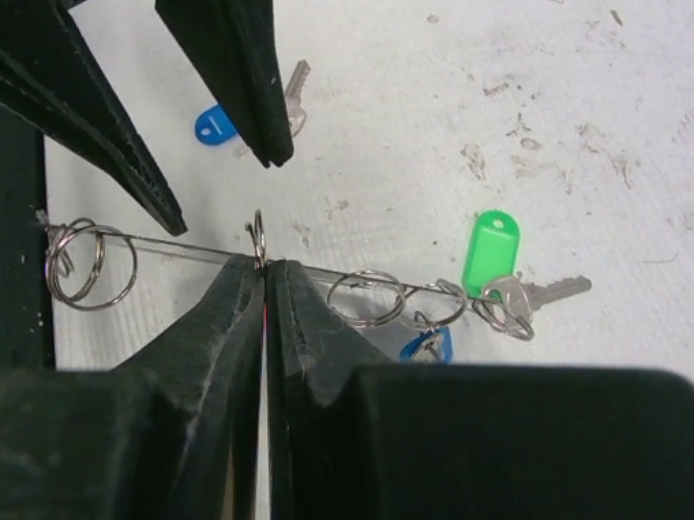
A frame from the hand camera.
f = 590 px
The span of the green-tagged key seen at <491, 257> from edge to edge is 2.2 centimetres.
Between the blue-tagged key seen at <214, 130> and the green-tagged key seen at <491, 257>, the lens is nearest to the green-tagged key.
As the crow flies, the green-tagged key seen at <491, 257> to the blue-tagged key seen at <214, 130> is 15.9 centimetres.
